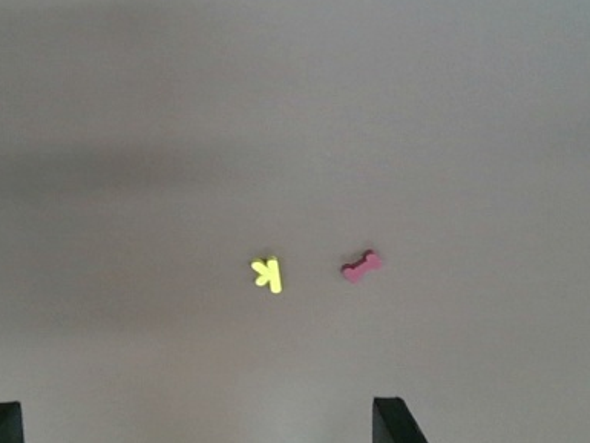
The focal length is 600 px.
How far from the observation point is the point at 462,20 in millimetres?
450

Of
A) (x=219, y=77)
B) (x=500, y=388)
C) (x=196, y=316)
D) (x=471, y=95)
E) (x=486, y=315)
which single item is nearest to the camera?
(x=219, y=77)

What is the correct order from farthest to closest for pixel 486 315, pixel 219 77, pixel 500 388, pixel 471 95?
pixel 500 388 → pixel 486 315 → pixel 471 95 → pixel 219 77

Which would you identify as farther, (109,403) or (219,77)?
(109,403)

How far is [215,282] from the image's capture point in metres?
0.524

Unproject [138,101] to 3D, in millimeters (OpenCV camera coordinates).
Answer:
(-121, -92, 446)

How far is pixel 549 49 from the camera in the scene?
46.8cm

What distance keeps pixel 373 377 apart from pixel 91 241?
29.8 centimetres

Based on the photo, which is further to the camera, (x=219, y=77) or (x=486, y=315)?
(x=486, y=315)

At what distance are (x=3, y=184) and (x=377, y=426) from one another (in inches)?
16.21

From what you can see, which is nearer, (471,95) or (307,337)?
(471,95)

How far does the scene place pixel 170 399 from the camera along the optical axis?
0.575 metres

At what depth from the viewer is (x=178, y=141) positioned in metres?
0.464

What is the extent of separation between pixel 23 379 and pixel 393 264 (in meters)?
0.361

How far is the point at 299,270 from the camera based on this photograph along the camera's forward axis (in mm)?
528

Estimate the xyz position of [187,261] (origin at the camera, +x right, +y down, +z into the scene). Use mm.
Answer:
(-94, 34, 511)

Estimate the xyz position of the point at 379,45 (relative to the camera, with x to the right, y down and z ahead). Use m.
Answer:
(0.063, -0.134, 0.451)

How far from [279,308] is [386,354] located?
4.61 inches

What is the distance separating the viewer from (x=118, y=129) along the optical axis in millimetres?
453

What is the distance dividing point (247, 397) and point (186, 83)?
312 millimetres

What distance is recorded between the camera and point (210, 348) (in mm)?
554

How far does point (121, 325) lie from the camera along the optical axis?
53.2cm

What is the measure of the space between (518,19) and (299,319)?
0.308 meters
